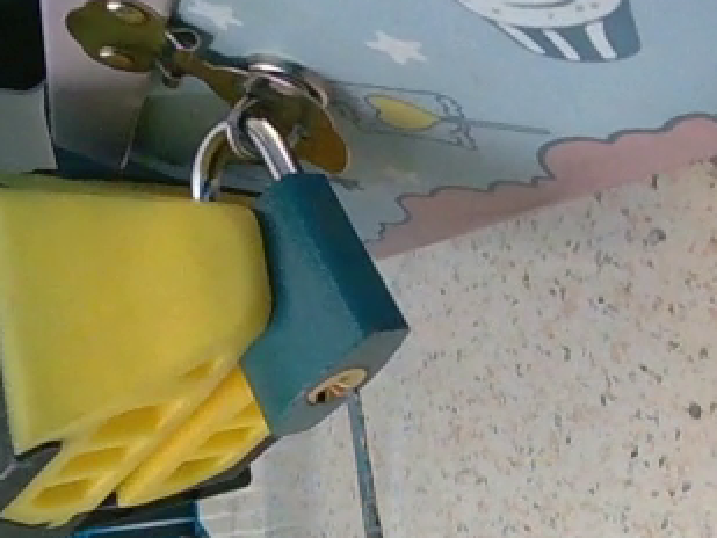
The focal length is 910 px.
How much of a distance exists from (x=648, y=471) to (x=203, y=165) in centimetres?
12.4

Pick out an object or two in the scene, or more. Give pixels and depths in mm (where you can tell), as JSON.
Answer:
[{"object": "brass hasp", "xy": [133, 31], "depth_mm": 104}, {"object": "key", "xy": [370, 488]}, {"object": "keyhole", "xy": [335, 386], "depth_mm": 111}, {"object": "teal padlock", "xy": [326, 286], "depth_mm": 106}]

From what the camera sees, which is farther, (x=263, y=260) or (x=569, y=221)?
(x=569, y=221)

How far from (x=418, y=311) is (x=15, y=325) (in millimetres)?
202

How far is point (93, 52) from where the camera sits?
112 mm

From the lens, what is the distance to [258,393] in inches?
4.52

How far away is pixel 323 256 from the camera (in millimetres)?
107

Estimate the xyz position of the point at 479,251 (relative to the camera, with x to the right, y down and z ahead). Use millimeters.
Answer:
(35, -5, 264)

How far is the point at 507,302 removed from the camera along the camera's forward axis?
24.9 centimetres

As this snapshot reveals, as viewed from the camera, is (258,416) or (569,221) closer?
(258,416)

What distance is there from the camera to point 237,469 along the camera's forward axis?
161mm

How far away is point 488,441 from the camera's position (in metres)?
0.26

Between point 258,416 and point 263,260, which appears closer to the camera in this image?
point 263,260

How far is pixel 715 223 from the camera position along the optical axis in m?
0.17

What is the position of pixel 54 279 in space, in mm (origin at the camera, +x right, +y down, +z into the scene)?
(-38, 1, 114)

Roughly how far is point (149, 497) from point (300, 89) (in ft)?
0.25

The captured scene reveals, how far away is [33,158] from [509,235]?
0.12 m

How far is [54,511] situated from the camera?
13.7 centimetres
